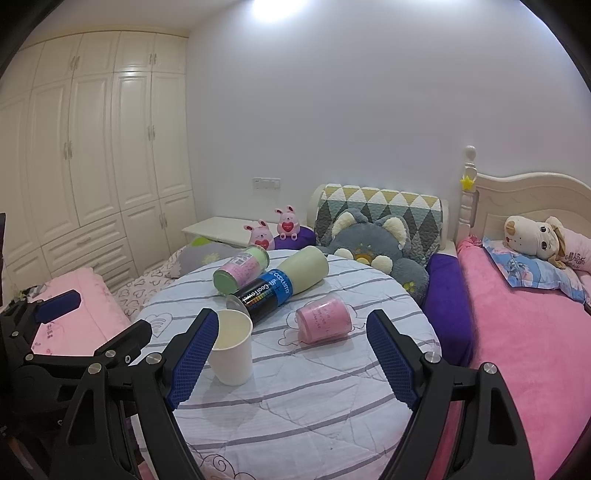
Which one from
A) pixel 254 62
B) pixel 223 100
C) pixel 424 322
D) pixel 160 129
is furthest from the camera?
pixel 160 129

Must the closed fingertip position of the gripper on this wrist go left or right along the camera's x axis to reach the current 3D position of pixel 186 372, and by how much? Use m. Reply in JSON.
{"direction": "left", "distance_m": 0.044}

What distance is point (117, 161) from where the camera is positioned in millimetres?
1319

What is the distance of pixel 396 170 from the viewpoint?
3.540ft

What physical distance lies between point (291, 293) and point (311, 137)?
114.1 centimetres

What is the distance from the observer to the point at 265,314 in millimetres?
376

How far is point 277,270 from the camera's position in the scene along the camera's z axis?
422 mm

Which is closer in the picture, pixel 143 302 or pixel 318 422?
pixel 318 422

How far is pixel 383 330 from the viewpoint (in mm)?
96

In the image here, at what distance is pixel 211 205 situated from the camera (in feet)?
6.497

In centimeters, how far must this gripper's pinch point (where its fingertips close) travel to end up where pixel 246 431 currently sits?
18.5

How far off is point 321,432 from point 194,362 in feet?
0.646

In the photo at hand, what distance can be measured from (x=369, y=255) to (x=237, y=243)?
81.0cm

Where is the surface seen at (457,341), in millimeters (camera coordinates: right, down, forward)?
(449, 242, 462)

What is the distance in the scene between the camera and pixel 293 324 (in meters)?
0.371

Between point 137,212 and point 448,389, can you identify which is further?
point 137,212

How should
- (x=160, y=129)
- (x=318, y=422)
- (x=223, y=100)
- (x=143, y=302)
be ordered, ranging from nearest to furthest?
(x=318, y=422), (x=143, y=302), (x=223, y=100), (x=160, y=129)

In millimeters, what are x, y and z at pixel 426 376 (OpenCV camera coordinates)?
(52, 48, 67)

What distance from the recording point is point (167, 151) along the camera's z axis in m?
1.698

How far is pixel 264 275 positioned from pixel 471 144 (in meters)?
1.183

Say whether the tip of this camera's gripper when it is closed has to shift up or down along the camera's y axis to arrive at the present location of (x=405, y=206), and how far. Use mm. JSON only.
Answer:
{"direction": "up", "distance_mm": 262}

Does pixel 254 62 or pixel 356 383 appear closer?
pixel 356 383

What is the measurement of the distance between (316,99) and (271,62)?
477mm

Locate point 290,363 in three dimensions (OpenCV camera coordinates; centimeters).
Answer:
(-0.1, 15.5, 29.3)

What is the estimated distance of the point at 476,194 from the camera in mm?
851

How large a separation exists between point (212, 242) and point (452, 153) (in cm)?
151.5

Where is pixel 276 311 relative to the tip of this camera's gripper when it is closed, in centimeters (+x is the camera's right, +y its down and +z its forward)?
(-2.8, 7.0, 27.6)
